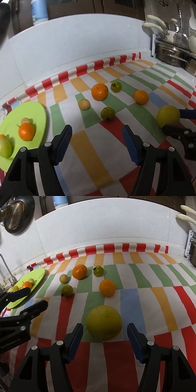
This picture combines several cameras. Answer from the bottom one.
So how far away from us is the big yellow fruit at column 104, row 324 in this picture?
~104 millimeters
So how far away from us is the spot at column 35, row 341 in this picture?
~138 millimeters
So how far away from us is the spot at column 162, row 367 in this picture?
~76 millimeters
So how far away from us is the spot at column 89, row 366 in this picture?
~102 millimeters
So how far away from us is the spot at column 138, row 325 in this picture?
~134 millimeters
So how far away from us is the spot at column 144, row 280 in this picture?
~207 millimeters
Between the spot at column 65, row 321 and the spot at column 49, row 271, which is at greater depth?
The spot at column 49, row 271
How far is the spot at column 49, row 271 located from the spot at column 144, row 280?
~346 millimeters
